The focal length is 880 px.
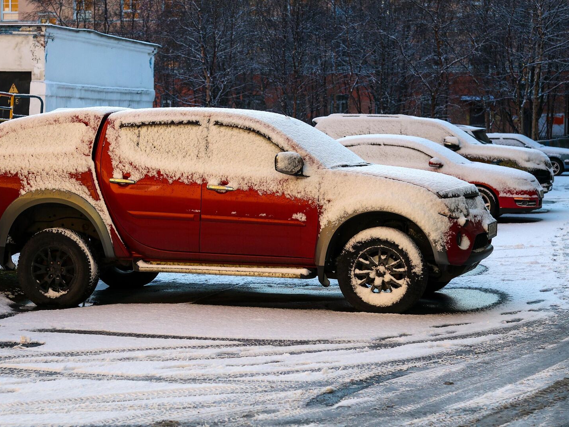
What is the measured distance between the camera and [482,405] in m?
4.78

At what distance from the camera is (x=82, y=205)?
7.67 meters

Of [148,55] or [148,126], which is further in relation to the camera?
[148,55]

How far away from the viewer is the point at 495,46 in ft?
145

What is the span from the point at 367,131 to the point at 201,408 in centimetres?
1359

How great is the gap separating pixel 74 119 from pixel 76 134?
15 centimetres

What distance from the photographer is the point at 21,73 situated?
25651 millimetres

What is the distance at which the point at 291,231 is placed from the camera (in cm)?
732

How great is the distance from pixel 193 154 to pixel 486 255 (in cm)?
268

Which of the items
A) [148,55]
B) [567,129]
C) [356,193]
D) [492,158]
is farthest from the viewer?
[567,129]

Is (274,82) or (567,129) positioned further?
(567,129)

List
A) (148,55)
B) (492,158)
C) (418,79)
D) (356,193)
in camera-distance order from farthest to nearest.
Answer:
(418,79), (148,55), (492,158), (356,193)

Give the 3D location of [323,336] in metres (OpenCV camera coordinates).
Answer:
(0.28, 0.90, 6.45)

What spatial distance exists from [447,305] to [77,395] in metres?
3.85

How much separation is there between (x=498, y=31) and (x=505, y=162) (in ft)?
79.4

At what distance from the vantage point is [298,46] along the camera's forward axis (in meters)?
42.8

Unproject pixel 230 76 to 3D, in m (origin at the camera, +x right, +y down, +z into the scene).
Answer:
(-2.50, -6.37, 41.10)

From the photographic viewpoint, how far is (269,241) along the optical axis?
7363 mm

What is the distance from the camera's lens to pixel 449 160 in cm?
1490

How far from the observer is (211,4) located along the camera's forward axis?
4323 centimetres

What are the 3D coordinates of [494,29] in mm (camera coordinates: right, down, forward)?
(9609, -8419, 40734)

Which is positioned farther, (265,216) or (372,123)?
(372,123)

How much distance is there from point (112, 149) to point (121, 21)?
1727 inches
